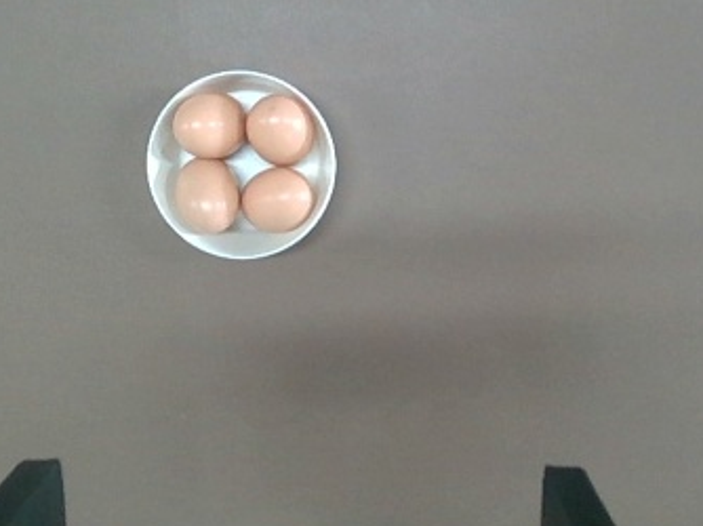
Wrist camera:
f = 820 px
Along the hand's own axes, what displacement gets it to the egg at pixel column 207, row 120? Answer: 3.3 in to the left; 2.4 in up; 13.8 in forward
